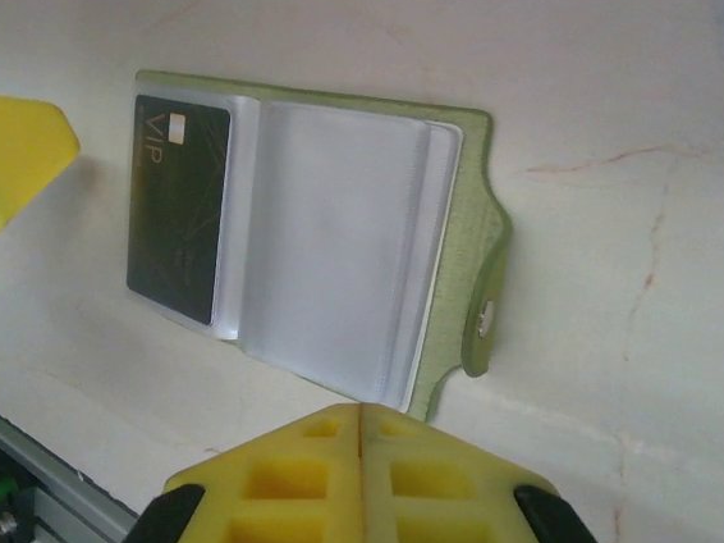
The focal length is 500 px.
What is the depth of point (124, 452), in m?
0.271
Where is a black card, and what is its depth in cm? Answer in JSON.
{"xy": [179, 138], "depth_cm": 19.7}
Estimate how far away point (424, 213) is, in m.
0.162
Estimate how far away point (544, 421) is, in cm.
15.5
